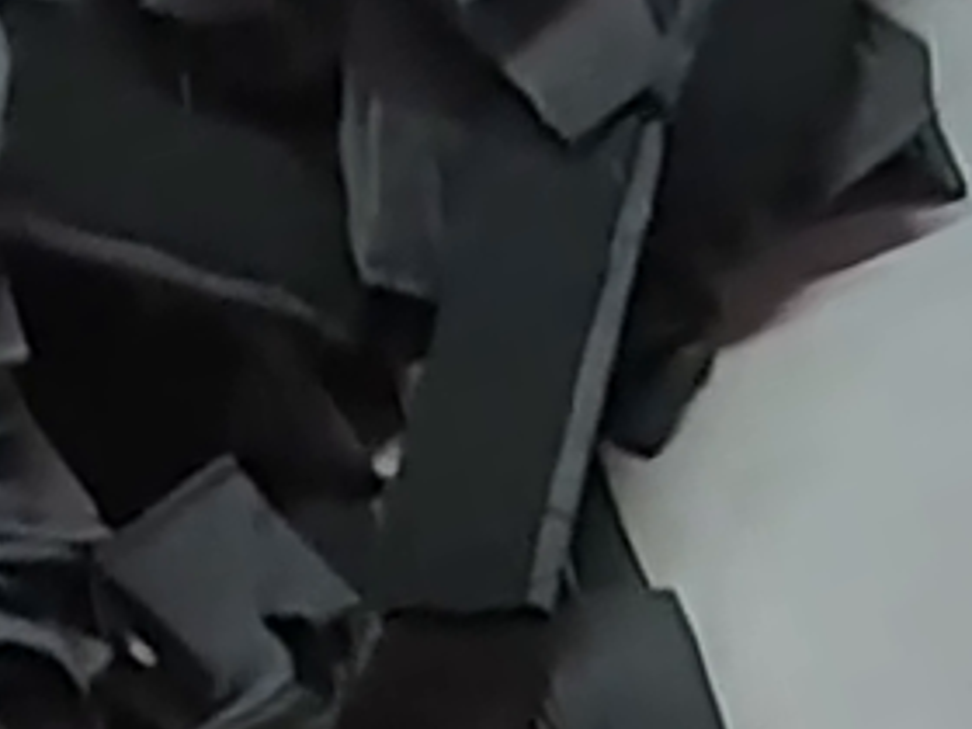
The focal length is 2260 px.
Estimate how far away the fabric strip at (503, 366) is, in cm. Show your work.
Opposite edges: (573, 146), (457, 617)
Physical size ≈ 12.3 cm
Size in pixels = √((573 - 457)² + (617 - 146)²) = 485 px
Distance from the camera = focal length × physical size / size in pixels = 2260 × 12.3 / 485 = 57.3 cm
